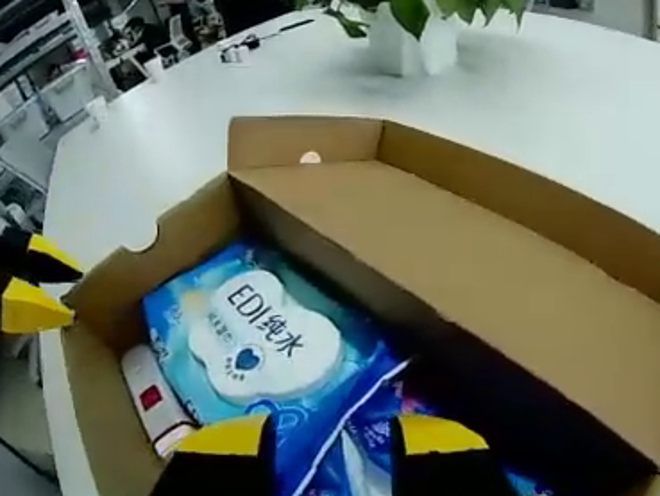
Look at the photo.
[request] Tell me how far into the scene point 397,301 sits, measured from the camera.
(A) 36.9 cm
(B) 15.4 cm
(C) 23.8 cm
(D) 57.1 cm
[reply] (B) 15.4 cm
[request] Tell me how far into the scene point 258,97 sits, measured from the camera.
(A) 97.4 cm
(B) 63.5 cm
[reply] (B) 63.5 cm
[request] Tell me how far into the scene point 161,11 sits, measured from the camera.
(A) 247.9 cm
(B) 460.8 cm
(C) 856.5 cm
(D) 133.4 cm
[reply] (B) 460.8 cm
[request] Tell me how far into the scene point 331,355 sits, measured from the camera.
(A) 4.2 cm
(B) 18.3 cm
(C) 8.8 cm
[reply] (B) 18.3 cm
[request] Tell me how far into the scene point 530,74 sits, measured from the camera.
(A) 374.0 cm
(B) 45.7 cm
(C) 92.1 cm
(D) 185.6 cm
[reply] (B) 45.7 cm
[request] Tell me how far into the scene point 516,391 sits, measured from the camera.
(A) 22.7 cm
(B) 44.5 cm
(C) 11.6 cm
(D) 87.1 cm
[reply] (C) 11.6 cm
